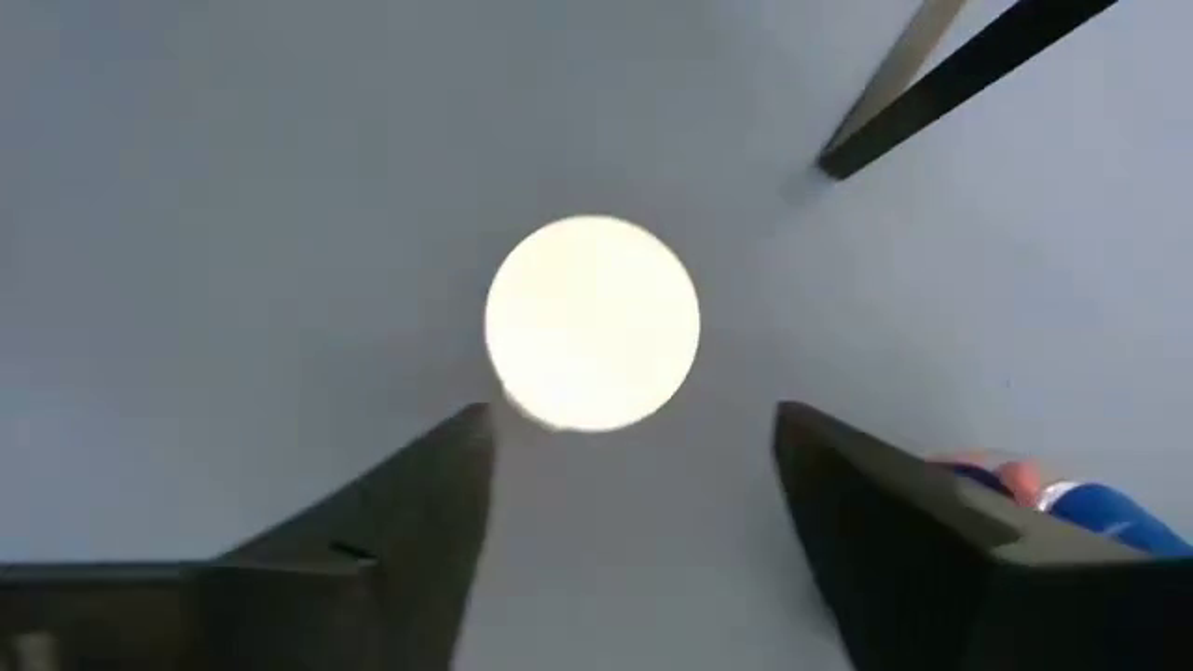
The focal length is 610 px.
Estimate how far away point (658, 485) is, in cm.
18.8
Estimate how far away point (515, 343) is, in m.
0.13
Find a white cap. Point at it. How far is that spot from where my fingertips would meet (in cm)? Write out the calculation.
Where the fingertips would meet: pixel (652, 438), depth ≈ 10.9 cm
White cap: pixel (595, 321), depth ≈ 12.8 cm
Forward = object depth − fingertip depth = 12.8 − 10.9 = 1.9 cm
Right of the fingertips ≈ -1.0 cm
Down from the fingertips ≈ -2.1 cm
Total distance = √(forward² + right² + down²) = √(1.9² + (-1.0)² + (-2.1)²) = 3.0 cm
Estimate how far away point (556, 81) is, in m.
0.19
